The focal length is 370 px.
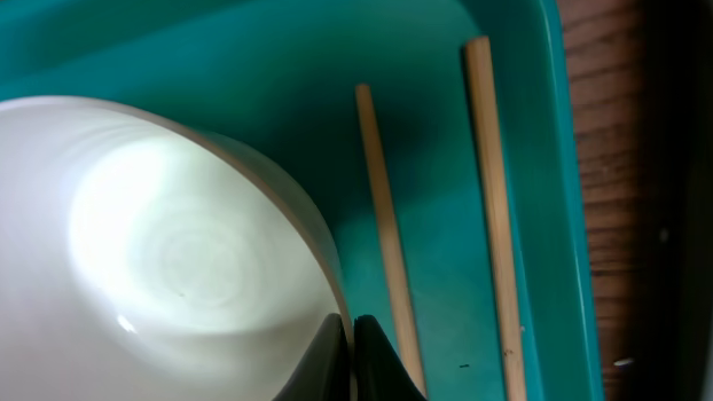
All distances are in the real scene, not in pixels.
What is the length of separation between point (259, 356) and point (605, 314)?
122mm

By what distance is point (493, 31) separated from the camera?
0.105 metres

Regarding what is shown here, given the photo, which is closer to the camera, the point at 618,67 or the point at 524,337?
the point at 618,67

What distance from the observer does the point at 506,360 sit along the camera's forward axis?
0.136m

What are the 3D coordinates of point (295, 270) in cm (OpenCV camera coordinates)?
(-2.1, 2.4, 12.6)

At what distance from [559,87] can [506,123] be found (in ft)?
0.057

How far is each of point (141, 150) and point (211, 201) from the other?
0.026m

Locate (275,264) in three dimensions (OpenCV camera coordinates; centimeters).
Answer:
(-2.8, 2.2, 12.6)

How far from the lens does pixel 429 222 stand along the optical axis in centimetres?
12.5

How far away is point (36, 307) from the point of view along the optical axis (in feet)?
0.369

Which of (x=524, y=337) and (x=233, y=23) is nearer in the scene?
(x=233, y=23)

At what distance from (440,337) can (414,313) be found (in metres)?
0.014

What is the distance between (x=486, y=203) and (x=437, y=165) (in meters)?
0.020

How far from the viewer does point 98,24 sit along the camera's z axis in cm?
10.9

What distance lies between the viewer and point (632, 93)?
0.110 metres

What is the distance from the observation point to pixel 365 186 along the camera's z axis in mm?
124

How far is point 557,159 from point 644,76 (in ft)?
0.118

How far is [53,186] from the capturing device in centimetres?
10.8

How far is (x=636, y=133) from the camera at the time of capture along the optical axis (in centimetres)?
11.3

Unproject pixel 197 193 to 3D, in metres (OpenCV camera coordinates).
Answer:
(-0.053, -0.002, 0.122)

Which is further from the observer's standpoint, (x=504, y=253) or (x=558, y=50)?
(x=504, y=253)
